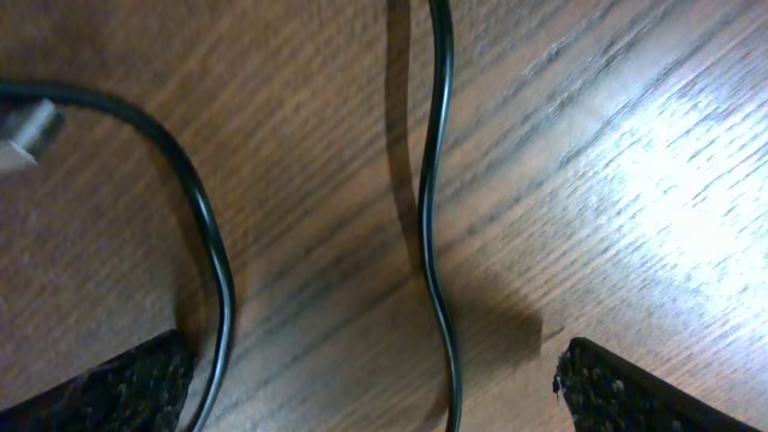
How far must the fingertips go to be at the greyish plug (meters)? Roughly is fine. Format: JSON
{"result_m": 0.09}
